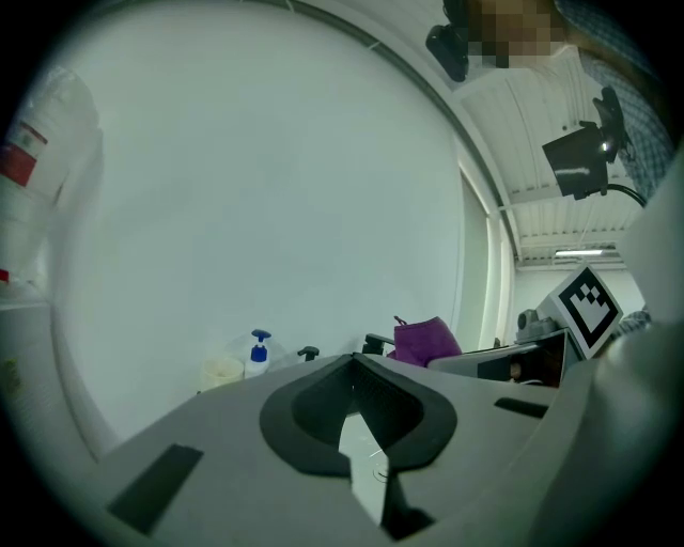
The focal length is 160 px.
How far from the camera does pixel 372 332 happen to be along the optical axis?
19.22 inches

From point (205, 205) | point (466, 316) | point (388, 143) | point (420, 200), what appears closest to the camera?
point (205, 205)

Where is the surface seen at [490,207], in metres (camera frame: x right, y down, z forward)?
(2.211, -1.009, 1.860)

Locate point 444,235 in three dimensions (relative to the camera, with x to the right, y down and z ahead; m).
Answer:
(0.514, -0.199, 0.748)

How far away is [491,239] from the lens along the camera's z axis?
1.983 metres

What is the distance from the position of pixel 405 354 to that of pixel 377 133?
0.753 metres

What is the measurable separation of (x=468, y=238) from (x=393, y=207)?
4.465 feet

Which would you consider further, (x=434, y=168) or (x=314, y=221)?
(x=434, y=168)

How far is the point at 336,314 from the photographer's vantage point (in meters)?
0.423

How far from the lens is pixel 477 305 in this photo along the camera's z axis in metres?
1.588

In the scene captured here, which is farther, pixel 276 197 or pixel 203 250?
pixel 276 197

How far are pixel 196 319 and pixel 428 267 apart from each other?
787 mm

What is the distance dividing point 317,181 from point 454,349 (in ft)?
1.496

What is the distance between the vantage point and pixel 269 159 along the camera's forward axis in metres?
0.329

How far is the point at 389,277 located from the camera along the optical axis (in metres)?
0.527

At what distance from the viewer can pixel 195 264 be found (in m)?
0.257

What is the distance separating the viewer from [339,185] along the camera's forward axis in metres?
0.430

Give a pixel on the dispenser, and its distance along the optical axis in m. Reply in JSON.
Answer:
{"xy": [308, 353], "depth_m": 0.345}
